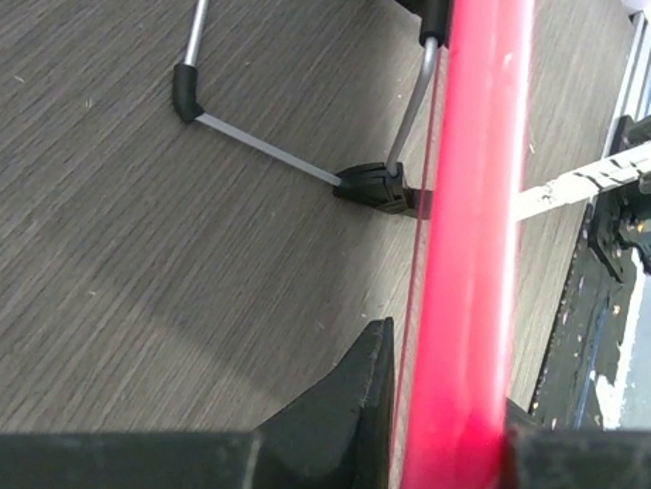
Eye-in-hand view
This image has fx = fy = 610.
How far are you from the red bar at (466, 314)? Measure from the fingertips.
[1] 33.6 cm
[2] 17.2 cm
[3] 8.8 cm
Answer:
3
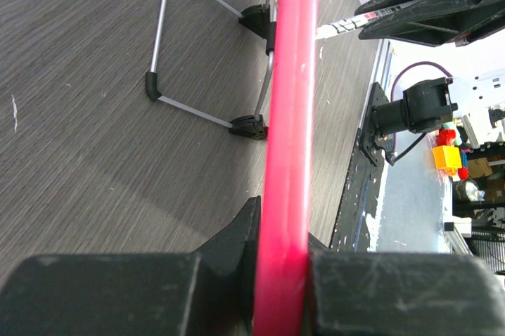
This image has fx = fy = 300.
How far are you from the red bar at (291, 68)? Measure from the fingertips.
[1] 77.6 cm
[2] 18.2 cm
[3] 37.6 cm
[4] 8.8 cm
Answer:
4
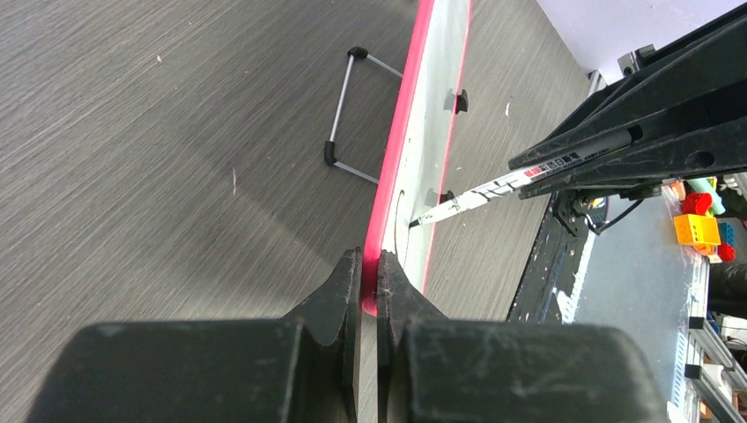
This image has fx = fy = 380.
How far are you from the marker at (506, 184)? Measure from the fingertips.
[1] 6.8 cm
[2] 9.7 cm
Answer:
2
